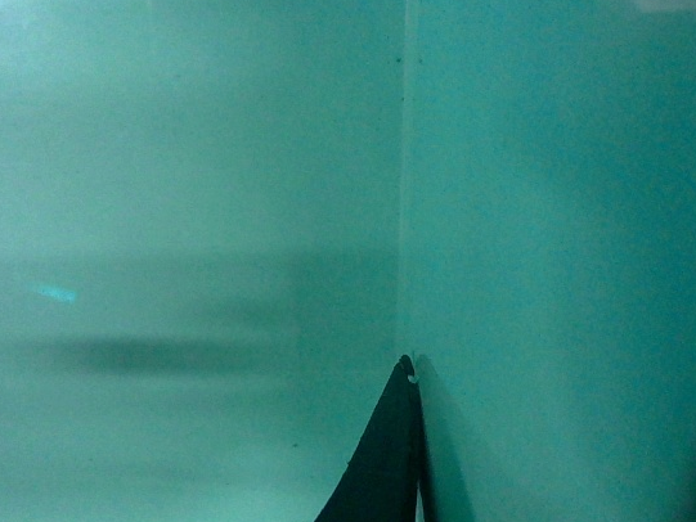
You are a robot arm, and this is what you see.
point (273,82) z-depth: 0.12 m
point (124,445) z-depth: 0.16 m
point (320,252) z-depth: 0.13 m
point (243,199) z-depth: 0.13 m
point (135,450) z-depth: 0.16 m
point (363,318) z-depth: 0.14 m
